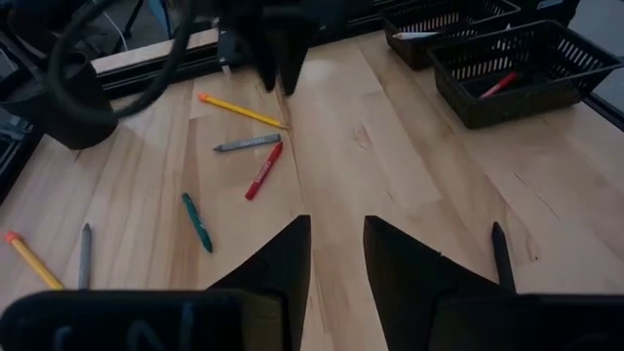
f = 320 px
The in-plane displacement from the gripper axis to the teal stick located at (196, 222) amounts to 13.3 cm left and 10.0 cm down.
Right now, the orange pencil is 39.1 cm from the gripper tips.
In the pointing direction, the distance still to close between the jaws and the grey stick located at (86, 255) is 18.1 cm.
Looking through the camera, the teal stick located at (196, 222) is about 32.8 cm away.
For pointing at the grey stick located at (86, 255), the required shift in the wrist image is down.
